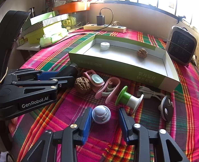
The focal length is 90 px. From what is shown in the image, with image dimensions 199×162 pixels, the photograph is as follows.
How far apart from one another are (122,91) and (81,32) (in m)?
0.45

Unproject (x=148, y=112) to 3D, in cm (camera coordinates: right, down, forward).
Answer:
(7.8, 5.0, 11.7)

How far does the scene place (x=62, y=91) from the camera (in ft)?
0.50

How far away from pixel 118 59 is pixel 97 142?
0.19 meters

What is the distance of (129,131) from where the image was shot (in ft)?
0.21

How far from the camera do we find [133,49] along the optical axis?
253 mm

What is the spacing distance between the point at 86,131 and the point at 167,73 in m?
0.22

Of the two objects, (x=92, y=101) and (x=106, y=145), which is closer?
(x=106, y=145)

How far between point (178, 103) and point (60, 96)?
233 mm

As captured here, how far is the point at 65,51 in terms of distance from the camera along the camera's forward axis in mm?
271

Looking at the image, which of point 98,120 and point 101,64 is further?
point 101,64

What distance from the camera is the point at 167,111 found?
3.76 inches

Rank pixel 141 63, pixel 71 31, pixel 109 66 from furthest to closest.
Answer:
pixel 71 31 → pixel 141 63 → pixel 109 66

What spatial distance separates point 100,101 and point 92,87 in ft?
0.08

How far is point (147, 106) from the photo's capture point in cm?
12.5

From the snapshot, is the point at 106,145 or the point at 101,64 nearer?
the point at 106,145

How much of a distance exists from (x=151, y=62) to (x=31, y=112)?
0.31 metres

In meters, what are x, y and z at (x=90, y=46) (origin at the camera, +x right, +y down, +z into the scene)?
(-0.029, -0.109, 0.264)

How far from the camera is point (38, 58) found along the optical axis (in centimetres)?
26.5

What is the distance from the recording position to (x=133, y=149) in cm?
8.2

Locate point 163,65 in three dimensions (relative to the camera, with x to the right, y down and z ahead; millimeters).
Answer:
(185, -50, 202)

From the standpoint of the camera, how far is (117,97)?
0.11 m

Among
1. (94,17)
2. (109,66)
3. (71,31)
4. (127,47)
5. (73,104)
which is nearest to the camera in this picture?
(73,104)
